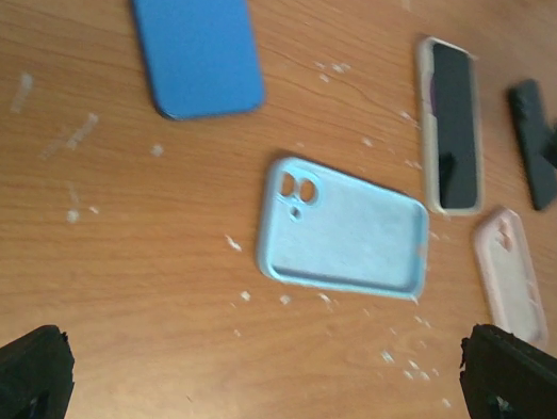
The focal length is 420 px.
Is the surface at (x=109, y=94) in front of the surface at (x=480, y=189), as seen from the camera? Write 1 for yes and 0 for no.
1
distance from camera to the surface at (x=227, y=259) in centimeters?
About 24 cm.
How much distance separates the camera from the surface at (x=184, y=138) in centimeters?
About 23 cm.
How far away from the viewer does the surface at (x=321, y=238) sit in centimeters?
About 28 cm.
Let me know the depth of the surface at (x=121, y=279). Report lengths in centimeters.
About 20 cm.
